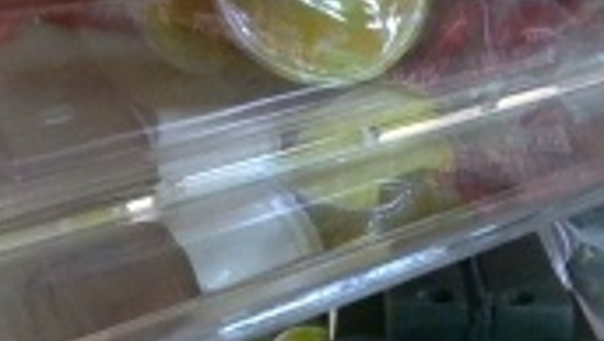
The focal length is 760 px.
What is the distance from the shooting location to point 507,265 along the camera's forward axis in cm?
9.5

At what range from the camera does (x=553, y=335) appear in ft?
0.27

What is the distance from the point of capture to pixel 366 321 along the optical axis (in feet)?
0.31

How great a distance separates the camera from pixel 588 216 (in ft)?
0.79
